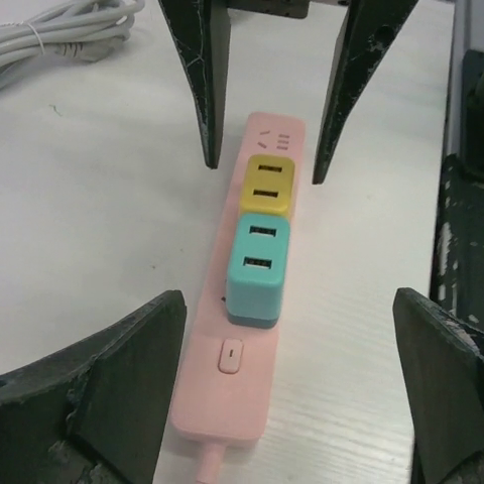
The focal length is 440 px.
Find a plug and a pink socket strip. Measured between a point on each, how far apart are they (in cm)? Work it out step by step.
Plug: at (260, 247), depth ≈ 19.9 cm
Pink socket strip: at (221, 397), depth ≈ 20.3 cm
Gap across the image ≈ 7.3 cm
Depth gap = 20.3 - 19.9 = 0.4 cm
Total distance = sqrt(gap across the image^2 + depth gap^2) = sqrt(7.3^2 + 0.4^2) = 7.3 cm
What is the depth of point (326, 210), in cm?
31.7
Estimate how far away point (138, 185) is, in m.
0.31
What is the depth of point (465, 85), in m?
0.42
